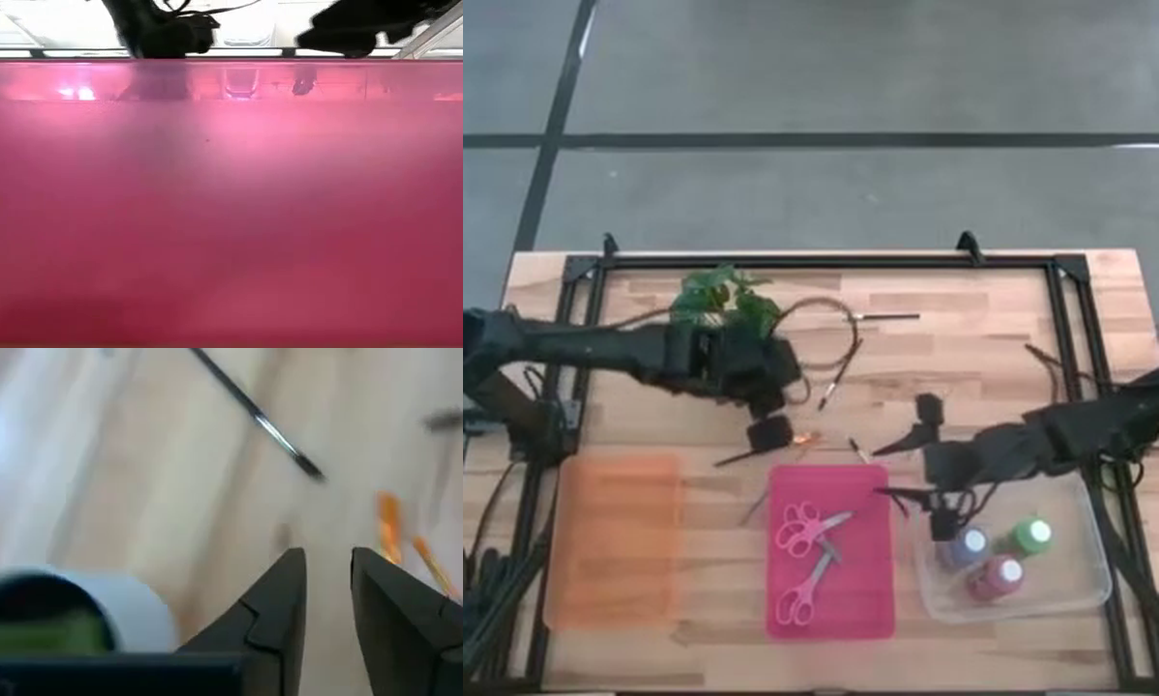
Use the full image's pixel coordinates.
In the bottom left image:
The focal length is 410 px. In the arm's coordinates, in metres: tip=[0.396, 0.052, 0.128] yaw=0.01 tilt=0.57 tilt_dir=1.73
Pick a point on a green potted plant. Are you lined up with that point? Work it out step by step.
Green potted plant: pixel (49, 609)
Spot straight below the gripper: (334, 572)
Error right in the picture ≈ -0.126 m
Error up in the picture ≈ -0.017 m
Picture right, in the arm's axes = (cos(yaw), sin(yaw)) = (cos(0.01), sin(0.01)) = (1.000, 0.010)
Picture up, in the arm's axes = (-sin(yaw), cos(yaw)) = (-0.010, 1.000)
Move = error right × picture right + error up × picture up = -0.126 × (1.000, 0.010) + (-0.017) × (-0.010, 1.000) = (-0.126, -0.018) m
Goal = tip + move = (0.396, 0.052) + (-0.126, -0.018) = (0.270, 0.034) m
Length of the move = √((-0.126)² + (-0.018)²) = 0.127 m
Lined up (within 0.02 m)? 0.127 ≥ 0.02, so no
